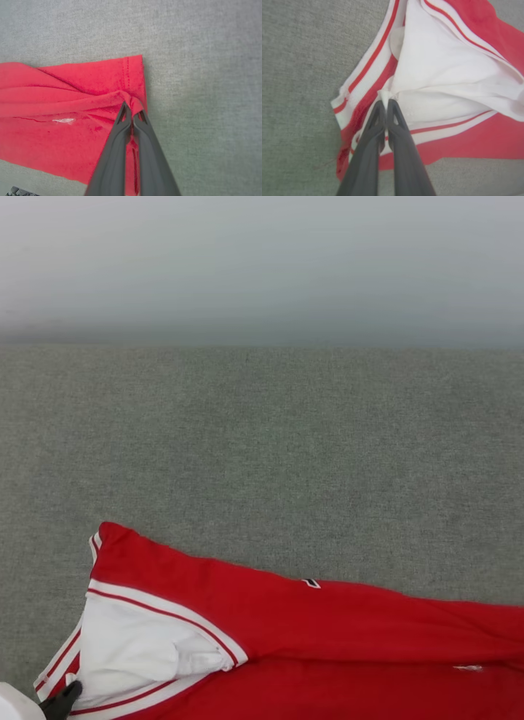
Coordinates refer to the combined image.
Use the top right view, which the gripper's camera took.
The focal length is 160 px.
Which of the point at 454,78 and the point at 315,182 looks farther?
the point at 454,78

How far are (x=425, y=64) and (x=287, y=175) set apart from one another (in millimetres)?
129

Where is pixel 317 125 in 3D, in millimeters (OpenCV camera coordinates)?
(-51, 19, 107)

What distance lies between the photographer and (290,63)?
9.9cm

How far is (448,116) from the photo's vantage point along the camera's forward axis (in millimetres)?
147

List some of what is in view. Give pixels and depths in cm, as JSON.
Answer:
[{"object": "white sleeve", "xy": [446, 66], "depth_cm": 14.4}]

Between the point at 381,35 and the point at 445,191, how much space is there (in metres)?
0.163

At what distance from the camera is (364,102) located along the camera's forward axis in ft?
0.382

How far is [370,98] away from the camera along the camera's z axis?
0.118 m

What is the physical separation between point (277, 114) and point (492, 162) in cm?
22.4

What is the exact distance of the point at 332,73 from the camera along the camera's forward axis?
11.0 centimetres

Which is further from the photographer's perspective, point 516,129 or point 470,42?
point 516,129

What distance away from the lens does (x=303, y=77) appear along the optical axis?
10.2cm

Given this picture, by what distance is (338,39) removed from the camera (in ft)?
0.367

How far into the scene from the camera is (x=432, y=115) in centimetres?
14.0

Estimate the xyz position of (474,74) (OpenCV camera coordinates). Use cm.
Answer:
(8.3, -2.5, 15.7)

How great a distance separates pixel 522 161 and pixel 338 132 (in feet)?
0.849

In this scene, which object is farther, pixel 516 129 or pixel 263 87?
pixel 516 129
